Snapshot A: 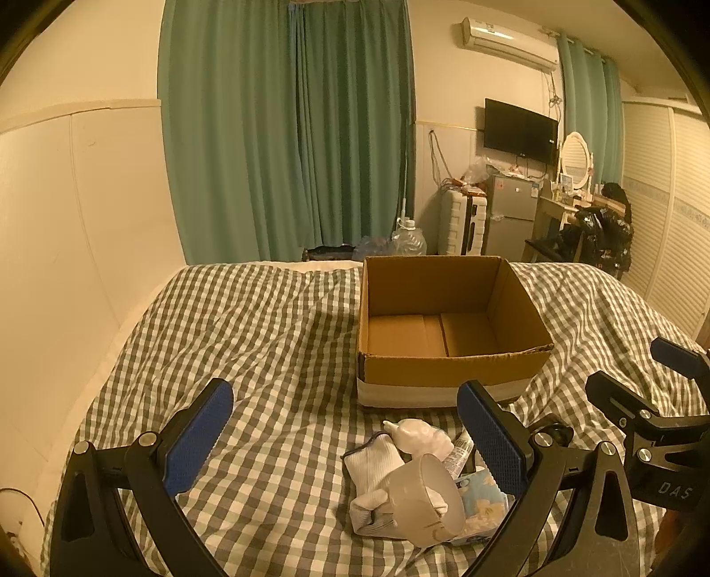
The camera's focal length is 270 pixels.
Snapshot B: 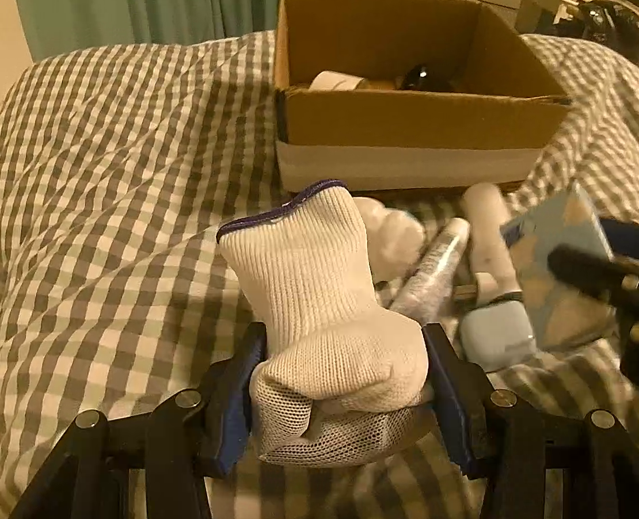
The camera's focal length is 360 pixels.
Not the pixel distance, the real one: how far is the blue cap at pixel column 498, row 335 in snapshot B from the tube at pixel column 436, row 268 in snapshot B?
57 millimetres
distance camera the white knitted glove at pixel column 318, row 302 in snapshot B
109 millimetres
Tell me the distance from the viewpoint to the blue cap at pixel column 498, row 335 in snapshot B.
179 millimetres
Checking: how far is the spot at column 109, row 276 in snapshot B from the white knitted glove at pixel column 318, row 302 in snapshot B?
123 millimetres
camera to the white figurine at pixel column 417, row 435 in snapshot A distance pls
227 millimetres
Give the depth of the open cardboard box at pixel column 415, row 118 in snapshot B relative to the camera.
182 millimetres
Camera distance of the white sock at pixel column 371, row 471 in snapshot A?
198 millimetres
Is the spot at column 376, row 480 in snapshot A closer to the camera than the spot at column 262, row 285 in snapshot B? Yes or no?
no
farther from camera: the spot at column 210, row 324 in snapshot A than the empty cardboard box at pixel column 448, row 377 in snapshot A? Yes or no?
yes
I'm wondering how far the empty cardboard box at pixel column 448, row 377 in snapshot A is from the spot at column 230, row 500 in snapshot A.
208 millimetres
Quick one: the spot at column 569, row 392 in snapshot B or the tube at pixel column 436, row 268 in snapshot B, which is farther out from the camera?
the tube at pixel column 436, row 268 in snapshot B
